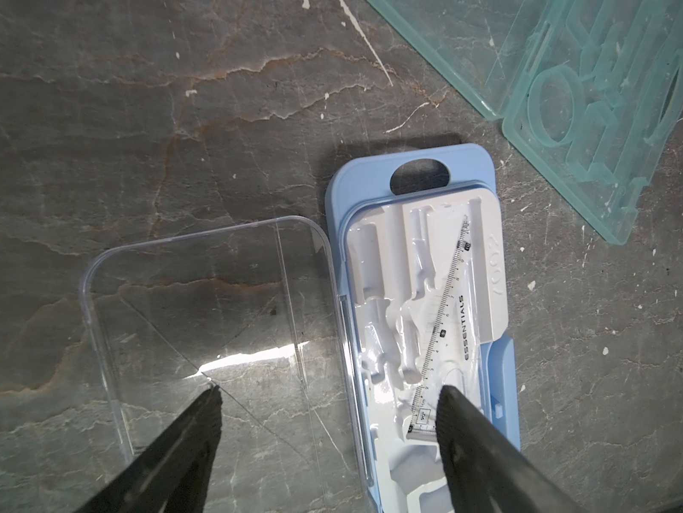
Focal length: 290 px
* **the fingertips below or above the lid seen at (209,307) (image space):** below
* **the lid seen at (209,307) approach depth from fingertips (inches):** 2
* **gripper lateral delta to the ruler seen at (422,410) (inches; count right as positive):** +2
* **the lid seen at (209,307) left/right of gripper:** left
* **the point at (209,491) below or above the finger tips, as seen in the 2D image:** below
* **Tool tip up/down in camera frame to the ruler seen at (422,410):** down
